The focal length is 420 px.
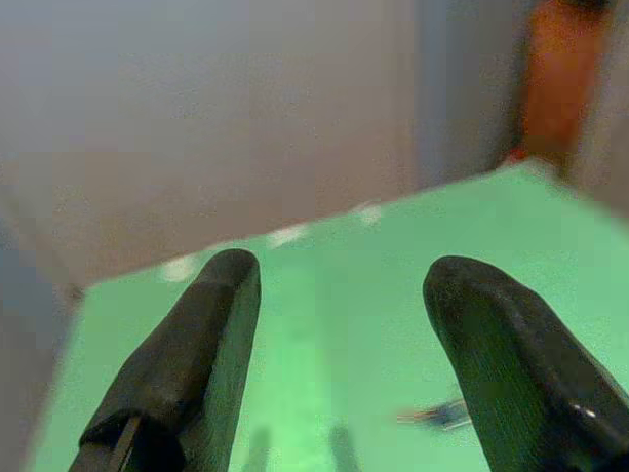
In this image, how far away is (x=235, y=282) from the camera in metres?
0.081

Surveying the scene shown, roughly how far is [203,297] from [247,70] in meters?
0.857

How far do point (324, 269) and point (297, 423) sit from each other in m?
0.174

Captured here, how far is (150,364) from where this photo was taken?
0.202 feet

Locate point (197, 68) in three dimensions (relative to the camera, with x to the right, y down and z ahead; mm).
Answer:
(-230, -329, 817)

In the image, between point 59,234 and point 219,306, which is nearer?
point 219,306

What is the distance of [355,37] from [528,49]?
1.339 feet

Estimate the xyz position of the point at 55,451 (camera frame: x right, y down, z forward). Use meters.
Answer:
(-0.201, 0.168, 0.327)

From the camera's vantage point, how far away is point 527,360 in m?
0.063

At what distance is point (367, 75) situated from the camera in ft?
3.097

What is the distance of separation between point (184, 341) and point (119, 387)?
1.1 cm

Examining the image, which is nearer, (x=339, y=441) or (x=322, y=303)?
(x=339, y=441)

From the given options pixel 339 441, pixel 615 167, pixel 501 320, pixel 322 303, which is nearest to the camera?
pixel 501 320

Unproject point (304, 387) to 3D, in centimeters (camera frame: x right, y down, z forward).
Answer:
(-0.8, 12.2, 33.8)

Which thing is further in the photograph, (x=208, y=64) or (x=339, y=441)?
(x=208, y=64)

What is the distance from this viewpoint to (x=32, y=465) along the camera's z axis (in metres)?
0.322

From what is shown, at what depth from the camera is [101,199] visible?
862 millimetres

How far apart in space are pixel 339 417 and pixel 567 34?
930 mm

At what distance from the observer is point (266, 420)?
319mm

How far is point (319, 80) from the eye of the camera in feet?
2.981

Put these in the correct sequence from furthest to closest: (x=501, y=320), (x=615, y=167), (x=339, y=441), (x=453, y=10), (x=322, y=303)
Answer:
(x=453, y=10) > (x=615, y=167) > (x=322, y=303) > (x=339, y=441) > (x=501, y=320)

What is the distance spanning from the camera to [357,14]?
34.46 inches
